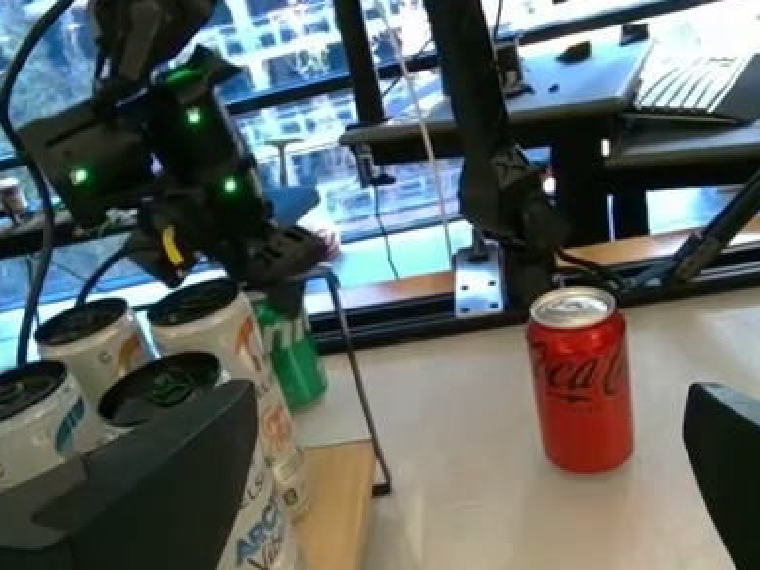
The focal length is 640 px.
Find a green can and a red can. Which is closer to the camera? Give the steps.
Green can: at (281, 312), depth: about 50.7 cm
Red can: at (576, 330), depth: about 39.5 cm
Depths: 39.5 < 50.7
Closer: red can
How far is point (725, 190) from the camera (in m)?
0.85
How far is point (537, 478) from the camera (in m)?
0.46
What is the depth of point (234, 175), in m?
0.46
